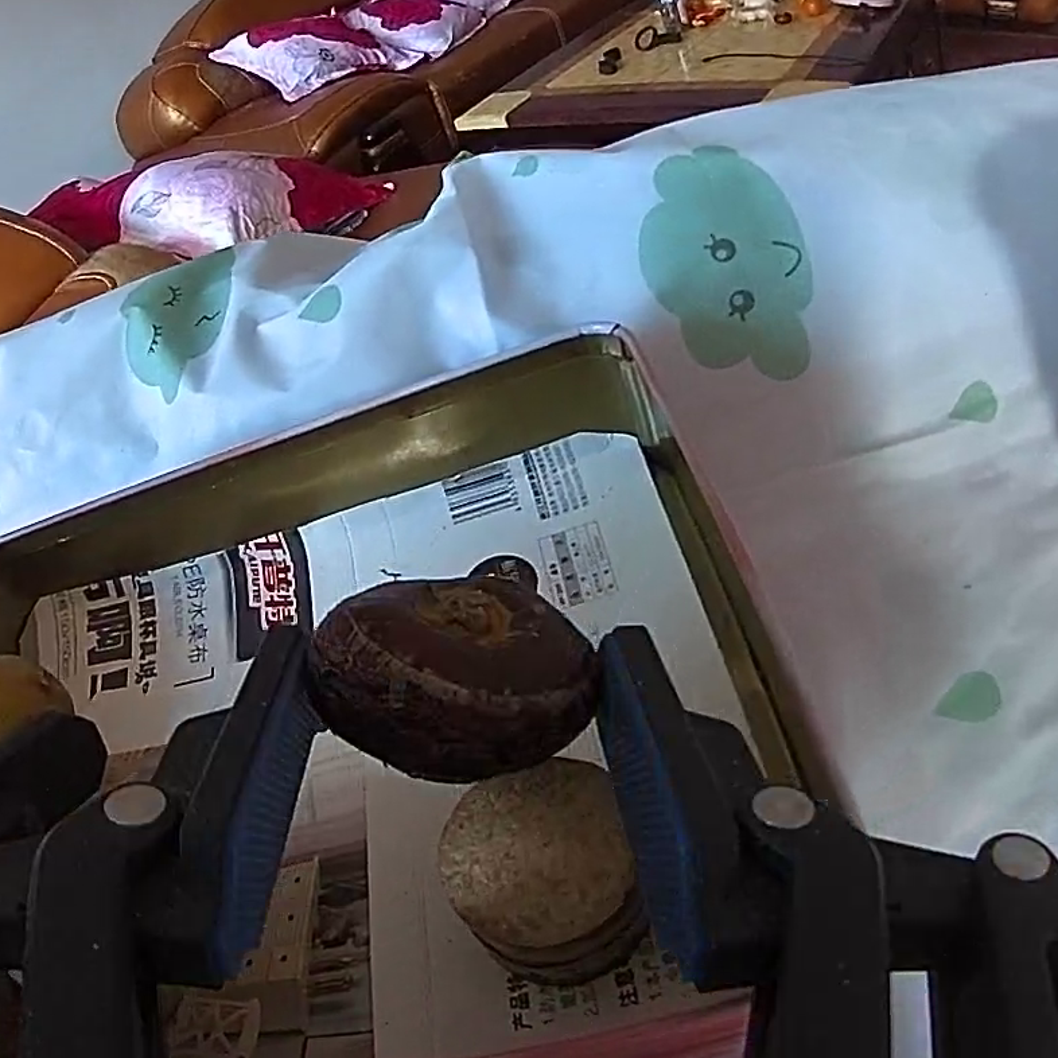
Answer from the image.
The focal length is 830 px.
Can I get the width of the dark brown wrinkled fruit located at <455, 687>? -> 1.6 inches.
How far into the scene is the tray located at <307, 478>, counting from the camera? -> 8.4 inches.
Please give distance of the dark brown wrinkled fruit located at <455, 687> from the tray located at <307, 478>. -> 4.7 inches.
